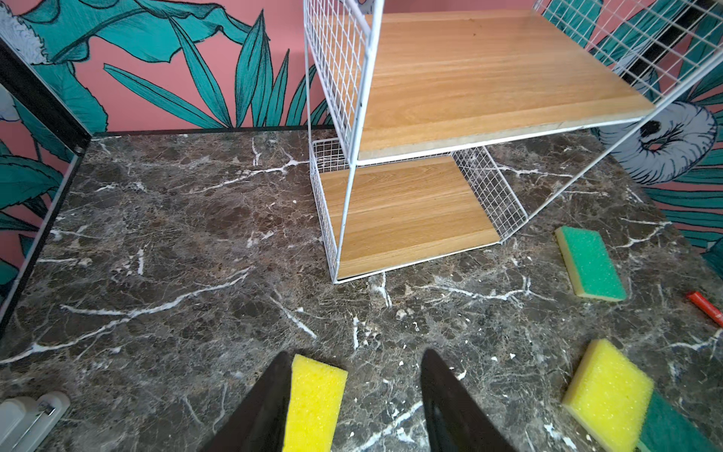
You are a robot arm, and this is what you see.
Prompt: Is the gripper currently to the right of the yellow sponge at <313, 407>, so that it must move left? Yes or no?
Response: Yes.

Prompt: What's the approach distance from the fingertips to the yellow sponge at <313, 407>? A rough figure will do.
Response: Approx. 11 centimetres.

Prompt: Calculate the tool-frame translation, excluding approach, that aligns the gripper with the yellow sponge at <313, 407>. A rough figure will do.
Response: 4 centimetres to the left, then 22 centimetres down.

